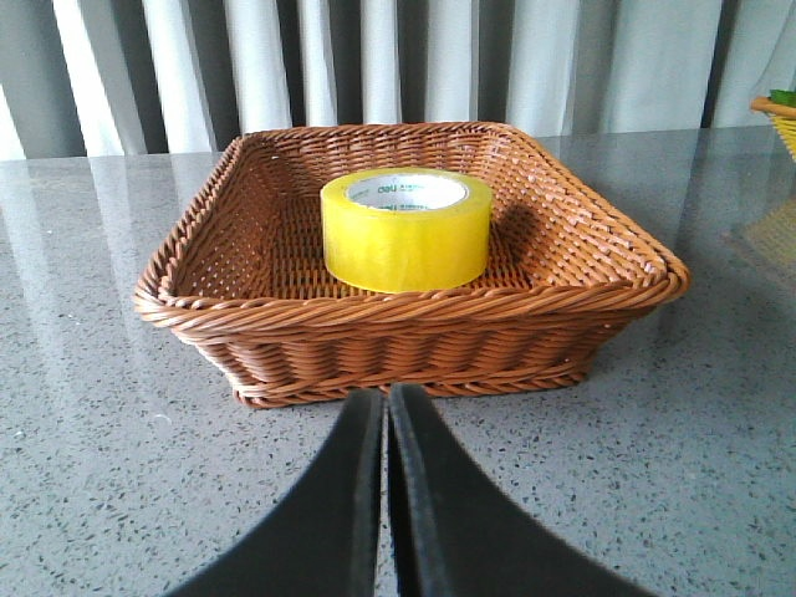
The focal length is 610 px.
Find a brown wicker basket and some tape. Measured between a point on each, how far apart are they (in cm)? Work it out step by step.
Brown wicker basket: pixel (239, 282), depth ≈ 35.7 cm
Tape: pixel (404, 229), depth ≈ 34.3 cm
Gap across the image ≈ 10.1 cm
Depth gap = 35.7 - 34.3 = 1.4 cm
Total distance = √(gap across the image² + depth gap²) = √(10.1² + 1.4²) = 10.2 cm
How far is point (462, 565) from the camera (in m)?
0.06
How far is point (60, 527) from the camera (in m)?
0.23
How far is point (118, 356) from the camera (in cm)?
33.6
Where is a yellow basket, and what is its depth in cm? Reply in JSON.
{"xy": [772, 108], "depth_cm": 56.0}
